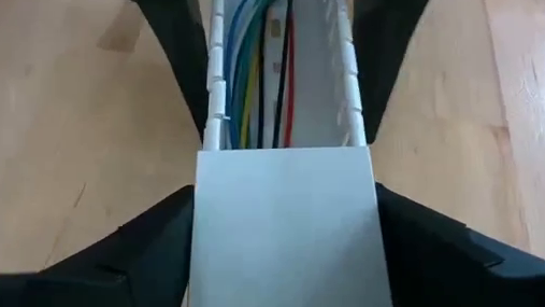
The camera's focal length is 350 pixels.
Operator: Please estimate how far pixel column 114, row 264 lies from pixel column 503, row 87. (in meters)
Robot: It comes to 0.179 metres.
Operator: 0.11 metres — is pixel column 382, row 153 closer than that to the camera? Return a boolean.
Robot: False
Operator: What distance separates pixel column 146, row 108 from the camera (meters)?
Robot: 0.162 metres, roughly.
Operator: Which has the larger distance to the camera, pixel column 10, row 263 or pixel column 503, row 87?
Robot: Pixel column 503, row 87, I'd say.
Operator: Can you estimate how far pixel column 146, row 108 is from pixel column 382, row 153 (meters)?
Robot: roughly 0.109 metres
